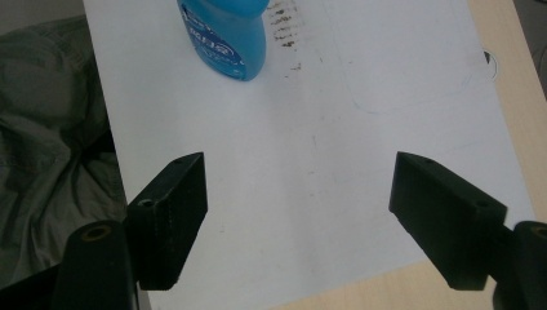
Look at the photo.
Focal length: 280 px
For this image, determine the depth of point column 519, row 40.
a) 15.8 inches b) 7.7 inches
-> a) 15.8 inches
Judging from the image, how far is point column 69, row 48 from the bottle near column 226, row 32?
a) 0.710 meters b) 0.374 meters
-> b) 0.374 meters
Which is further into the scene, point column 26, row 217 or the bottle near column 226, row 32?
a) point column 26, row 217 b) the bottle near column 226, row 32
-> a) point column 26, row 217
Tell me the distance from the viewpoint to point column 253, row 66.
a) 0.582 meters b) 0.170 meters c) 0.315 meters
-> c) 0.315 meters
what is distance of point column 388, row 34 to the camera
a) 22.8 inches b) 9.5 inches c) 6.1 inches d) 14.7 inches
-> d) 14.7 inches
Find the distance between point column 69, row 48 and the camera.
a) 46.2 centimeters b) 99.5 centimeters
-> a) 46.2 centimeters
